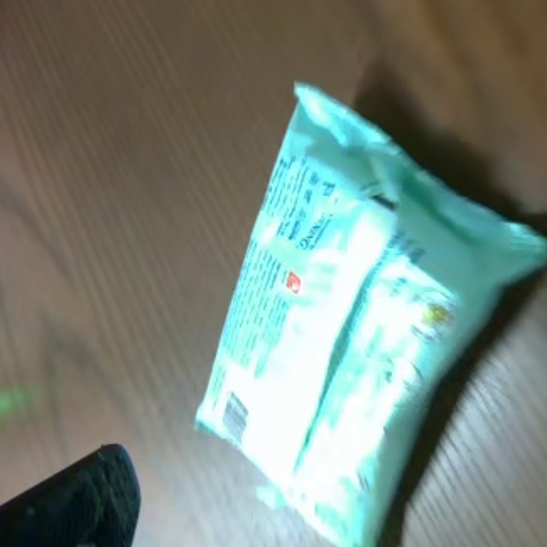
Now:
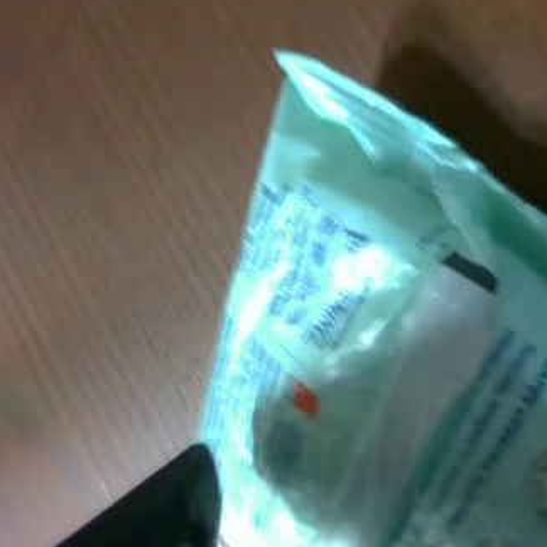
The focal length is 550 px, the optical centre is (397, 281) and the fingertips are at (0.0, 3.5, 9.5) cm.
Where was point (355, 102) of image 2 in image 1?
[335, 115]
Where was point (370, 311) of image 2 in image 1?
[332, 227]
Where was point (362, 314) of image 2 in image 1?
[328, 229]
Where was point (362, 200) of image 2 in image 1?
[333, 166]
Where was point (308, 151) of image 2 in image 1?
[307, 140]
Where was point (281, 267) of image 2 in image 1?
[286, 205]
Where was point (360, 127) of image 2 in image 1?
[336, 129]
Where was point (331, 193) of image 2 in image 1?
[317, 161]
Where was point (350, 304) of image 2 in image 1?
[322, 224]
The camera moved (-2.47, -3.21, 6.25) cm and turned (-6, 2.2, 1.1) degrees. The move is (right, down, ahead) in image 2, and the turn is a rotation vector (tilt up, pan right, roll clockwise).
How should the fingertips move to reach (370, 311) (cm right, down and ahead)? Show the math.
In image 1: (332, 227)
Lens distortion: small
Corrected for the turn = (332, 227) rotated by (6, -2.2, -1.1) degrees = (308, 169)
Disparity in y = 169 - 311 = -142 px
Pixels from centre = 169 - 281 = -112 px
Depth = (focal length * move down - pixels from centre * move ahead) / disparity = (550 * (-3.21) - (-112) * 6.25) / (-142) = (-1765.5 - (-700)) / (-142) = -1065.5 / (-142) = 7.5 cm
Right of the camera = (x - centre x) * depth / focal length = (370 - 397) * 7.5 / 550 = -0.4 cm
Down from the camera = (y - centre y) * depth / focal length = (311 - 281) * 7.5 / 550 = 0.4 cm
Offset = (right, down, depth) - fingertips = (-0.4, 0.4, 7.5) - (0.0, 3.5, 9.5) = (-0.4, -3.1, -2.0) cm
Would the fingertips close on that exact spot? no
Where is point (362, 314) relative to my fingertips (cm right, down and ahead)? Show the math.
In image 1: (328, 229)
Lens distortion: small
Corrected for the turn = (328, 229) rotated by (6, -2.2, -1.1) degrees = (304, 171)
Disparity in y = 171 - 314 = -143 px
Pixels from centre = 171 - 281 = -110 px
Depth = (focal length * move down - pixels from centre * move ahead) / disparity = (550 * (-3.21) - (-110) * 6.25) / (-143) = (-1765.5 - (-687.5)) / (-143) = -1078 / (-143) = 7.5 cm
Right of the camera = (x - centre x) * depth / focal length = (362 - 397) * 7.5 / 550 = -0.5 cm
Down from the camera = (y - centre y) * depth / focal length = (314 - 281) * 7.5 / 550 = 0.5 cm
Offset = (right, down, depth) - fingertips = (-0.5, 0.5, 7.5) - (0.0, 3.5, 9.5) = (-0.5, -3.0, -2.0) cm
Would the fingertips close on that exact spot? no
